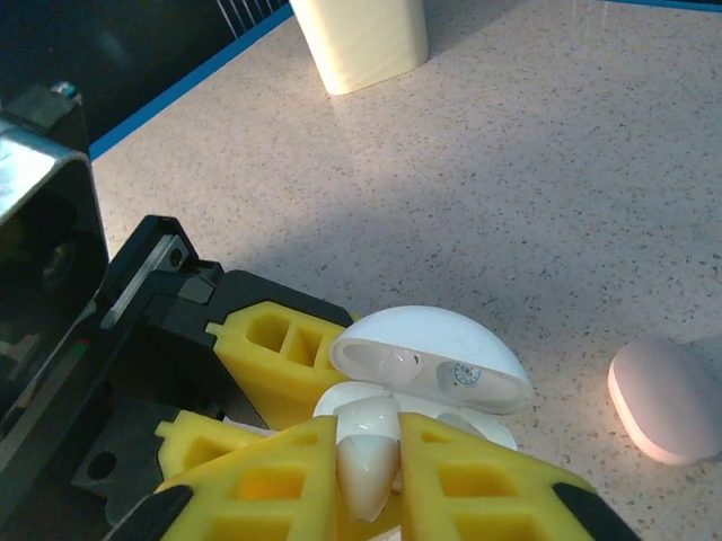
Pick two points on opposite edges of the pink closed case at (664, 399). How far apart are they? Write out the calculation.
Actual size ≈ 5.9 cm
Endpoints: (664, 338), (664, 462)
Size in the image = 462 - 338 = 124 px
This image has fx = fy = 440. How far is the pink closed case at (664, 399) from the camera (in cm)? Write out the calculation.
Depth = focal length × actual size / size in the image = 440 × 5.9 / 124 = 20.9 cm
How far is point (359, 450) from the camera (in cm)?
8.8
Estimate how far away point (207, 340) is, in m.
0.113
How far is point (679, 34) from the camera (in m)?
0.387
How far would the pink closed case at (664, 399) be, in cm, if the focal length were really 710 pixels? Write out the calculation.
Depth = focal length × actual size / size in the image = 710 × 5.9 / 124 = 33.8 cm
